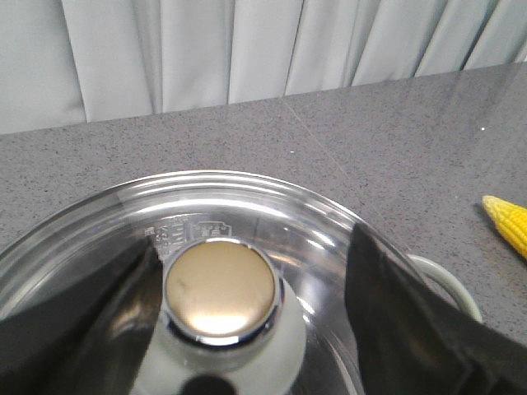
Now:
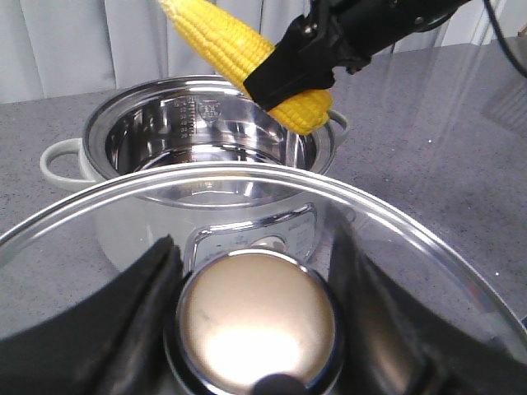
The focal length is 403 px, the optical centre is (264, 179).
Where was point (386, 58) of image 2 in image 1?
[454, 77]
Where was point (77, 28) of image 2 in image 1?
[21, 40]
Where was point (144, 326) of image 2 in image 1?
on the gripper
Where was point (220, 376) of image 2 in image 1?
moved
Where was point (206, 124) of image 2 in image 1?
hidden
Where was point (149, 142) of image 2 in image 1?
hidden
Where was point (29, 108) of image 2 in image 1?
out of view
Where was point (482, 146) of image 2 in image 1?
out of view
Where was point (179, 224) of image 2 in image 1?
out of view
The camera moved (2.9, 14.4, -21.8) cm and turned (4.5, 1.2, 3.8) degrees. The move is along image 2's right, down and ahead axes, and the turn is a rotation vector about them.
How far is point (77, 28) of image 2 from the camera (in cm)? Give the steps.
In image 1: (21, 40)
Lens distortion: small
Without the rotation = (21, 40) rotated by (-4.5, -1.2, -3.8) degrees = (7, 89)
Parallax in x = 7 - 77 = -70 px
Pixels from centre = 7 - 264 = -257 px
Depth = (focal length × move right - pixels from centre × move ahead) / parallax = (403 × 2.9 - (-257) × (-21.8)) / (-70) = (1168.7 - 5602.6) / (-70) = -4433.9 / (-70) = 63.3 cm
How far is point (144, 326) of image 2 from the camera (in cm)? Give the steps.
In image 1: it moves with the camera, so can't triangulate
Depth by eye ≈ 8.5 cm
